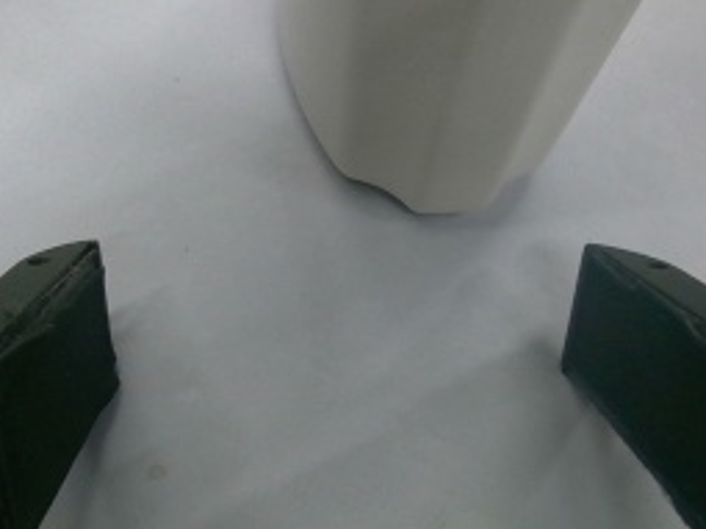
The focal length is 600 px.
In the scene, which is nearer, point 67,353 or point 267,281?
point 67,353

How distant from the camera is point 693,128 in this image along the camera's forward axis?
0.14 m

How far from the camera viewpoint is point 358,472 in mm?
96

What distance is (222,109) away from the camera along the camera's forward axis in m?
0.13

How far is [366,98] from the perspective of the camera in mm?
101

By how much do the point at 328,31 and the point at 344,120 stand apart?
0.050 feet

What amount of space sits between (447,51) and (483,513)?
2.77 inches

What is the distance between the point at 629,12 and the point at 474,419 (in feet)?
0.22

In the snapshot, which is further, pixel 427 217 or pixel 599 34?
pixel 427 217

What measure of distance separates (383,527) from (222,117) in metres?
0.09

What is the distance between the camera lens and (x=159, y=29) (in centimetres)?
13.6

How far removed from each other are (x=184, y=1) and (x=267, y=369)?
0.304 feet

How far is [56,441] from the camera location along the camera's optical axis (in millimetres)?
73

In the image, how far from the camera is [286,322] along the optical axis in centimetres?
10.7

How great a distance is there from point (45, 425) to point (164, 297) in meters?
0.04

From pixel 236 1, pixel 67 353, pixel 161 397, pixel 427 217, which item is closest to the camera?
pixel 67 353

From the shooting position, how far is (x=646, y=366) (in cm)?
7.5

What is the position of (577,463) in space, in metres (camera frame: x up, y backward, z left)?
(-0.033, -0.100, -0.037)

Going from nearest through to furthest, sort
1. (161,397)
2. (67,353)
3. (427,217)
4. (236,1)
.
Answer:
(67,353)
(161,397)
(427,217)
(236,1)

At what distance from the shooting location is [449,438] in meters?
0.10

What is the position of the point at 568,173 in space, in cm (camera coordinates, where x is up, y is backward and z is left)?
(1.9, -12.8, -4.4)

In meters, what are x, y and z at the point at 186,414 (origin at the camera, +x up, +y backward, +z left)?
(-0.025, -0.097, 0.028)

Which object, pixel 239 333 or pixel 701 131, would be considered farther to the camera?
pixel 701 131
